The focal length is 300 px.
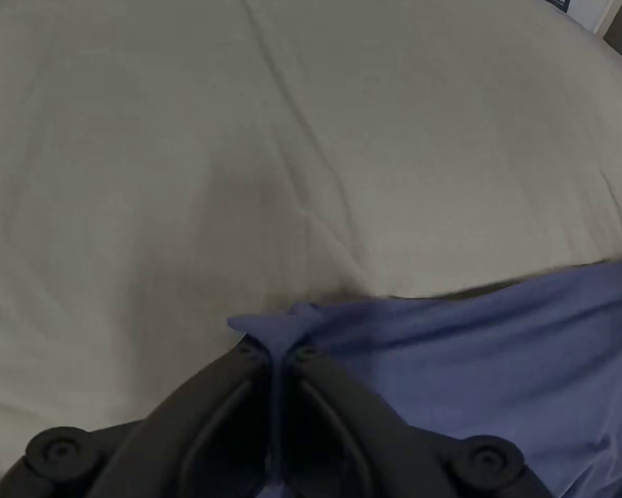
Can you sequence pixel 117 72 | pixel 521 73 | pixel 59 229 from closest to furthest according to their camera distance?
pixel 59 229
pixel 117 72
pixel 521 73

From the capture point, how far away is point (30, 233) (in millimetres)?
122

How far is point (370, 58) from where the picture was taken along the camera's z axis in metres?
0.187

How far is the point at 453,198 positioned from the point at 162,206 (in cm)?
15.1

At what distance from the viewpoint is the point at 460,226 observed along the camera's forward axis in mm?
143

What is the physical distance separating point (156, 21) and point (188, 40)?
0.059 metres

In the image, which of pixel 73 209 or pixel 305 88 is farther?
pixel 305 88

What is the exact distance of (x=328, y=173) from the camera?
142 millimetres

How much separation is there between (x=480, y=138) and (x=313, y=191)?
124 mm

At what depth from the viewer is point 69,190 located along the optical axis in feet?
0.414

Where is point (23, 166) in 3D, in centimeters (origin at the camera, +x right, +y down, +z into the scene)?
(-17.7, -4.5, 12.1)

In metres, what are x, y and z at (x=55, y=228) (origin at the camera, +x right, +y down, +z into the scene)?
(-0.140, -0.006, 0.125)

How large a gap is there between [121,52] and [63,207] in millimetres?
136

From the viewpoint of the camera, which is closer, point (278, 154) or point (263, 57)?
point (278, 154)

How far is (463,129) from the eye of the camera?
171 millimetres

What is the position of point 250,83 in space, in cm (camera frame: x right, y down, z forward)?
(-3.6, -10.0, 16.0)

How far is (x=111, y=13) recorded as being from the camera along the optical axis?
19.0cm

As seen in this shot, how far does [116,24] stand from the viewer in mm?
180

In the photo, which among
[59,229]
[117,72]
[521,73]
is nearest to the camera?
[59,229]

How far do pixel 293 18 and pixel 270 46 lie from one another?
5.6 cm

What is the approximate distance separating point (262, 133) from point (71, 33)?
255 mm

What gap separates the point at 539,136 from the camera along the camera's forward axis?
18.7 cm

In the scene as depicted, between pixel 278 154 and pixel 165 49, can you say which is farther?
pixel 165 49
